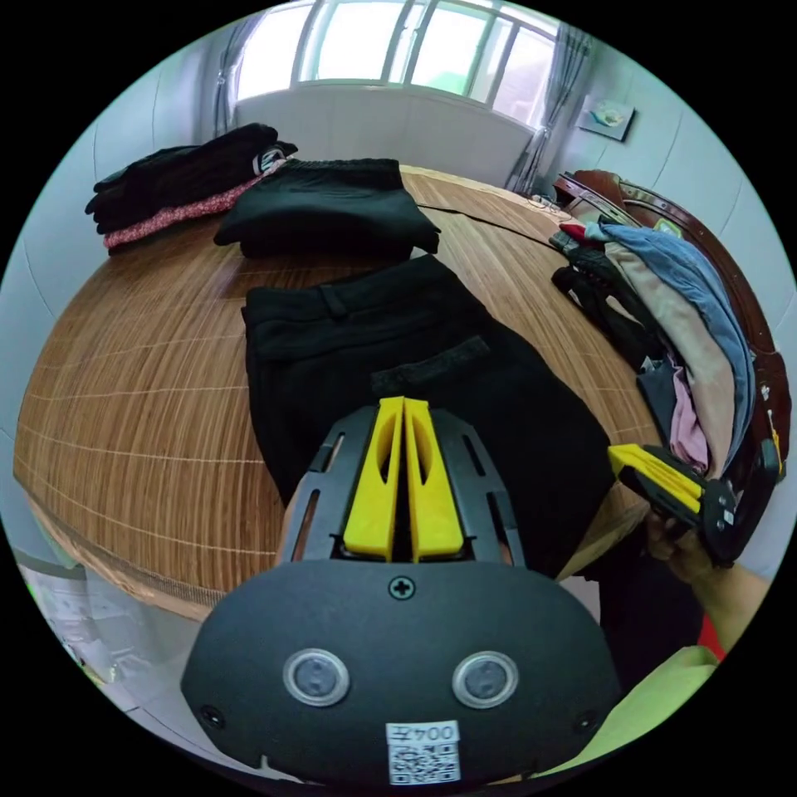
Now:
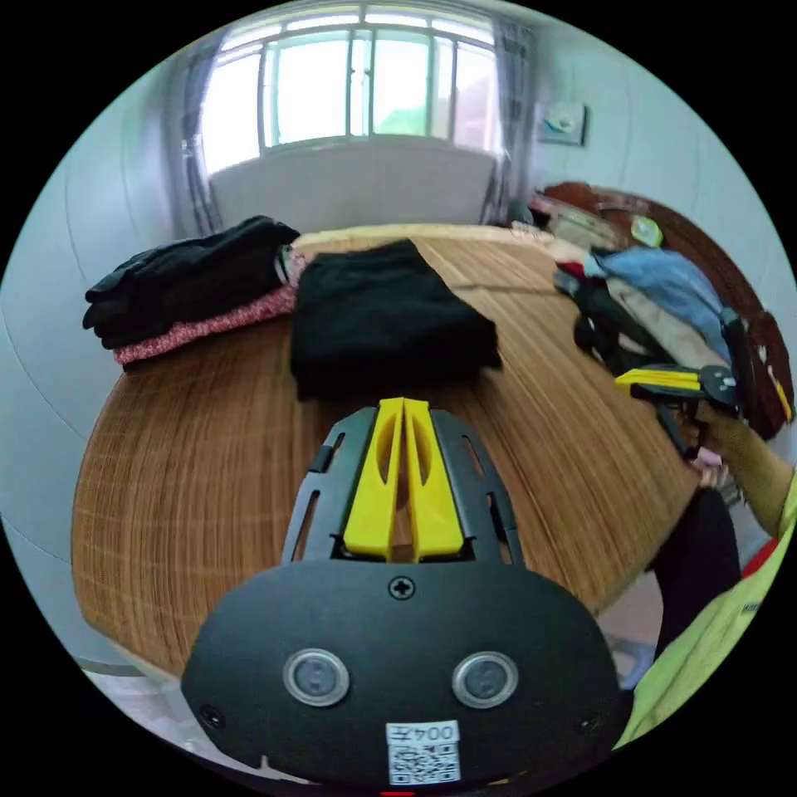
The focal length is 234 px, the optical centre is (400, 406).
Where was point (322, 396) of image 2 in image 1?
[246, 255]
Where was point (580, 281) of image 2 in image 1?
[579, 243]
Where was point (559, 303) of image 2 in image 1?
[547, 251]
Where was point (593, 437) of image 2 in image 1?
[544, 354]
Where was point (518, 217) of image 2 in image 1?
[541, 193]
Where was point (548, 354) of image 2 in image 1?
[512, 274]
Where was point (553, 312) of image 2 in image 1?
[537, 254]
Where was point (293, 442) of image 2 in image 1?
[204, 290]
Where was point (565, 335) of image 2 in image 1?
[543, 272]
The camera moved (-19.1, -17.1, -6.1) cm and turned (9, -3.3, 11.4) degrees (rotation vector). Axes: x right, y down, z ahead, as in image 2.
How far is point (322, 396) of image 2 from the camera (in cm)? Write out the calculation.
Same point in image 1: (246, 255)
Lens distortion: too large to triangulate
Estimated depth ≈ 50.6 cm
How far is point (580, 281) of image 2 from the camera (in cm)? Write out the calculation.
Same point in image 1: (579, 243)
Lens distortion: too large to triangulate
Estimated depth ≈ 91.6 cm
